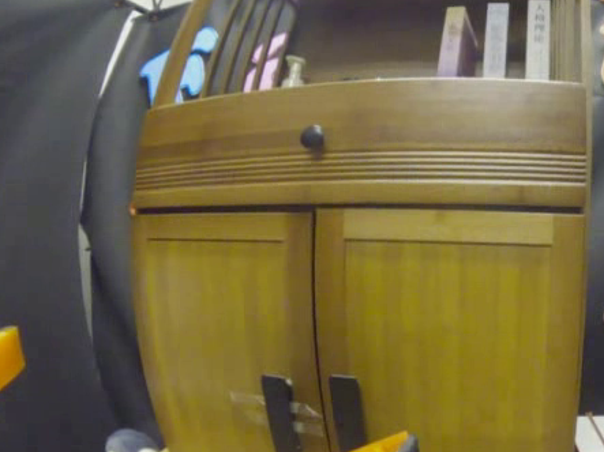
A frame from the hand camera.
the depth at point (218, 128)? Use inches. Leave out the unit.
20.8
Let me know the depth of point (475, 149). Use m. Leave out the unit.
0.399
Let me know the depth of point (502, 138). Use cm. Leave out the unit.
38.9
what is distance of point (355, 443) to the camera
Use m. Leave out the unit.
0.414
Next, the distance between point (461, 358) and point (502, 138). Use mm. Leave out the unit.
255
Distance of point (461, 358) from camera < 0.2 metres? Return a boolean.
False
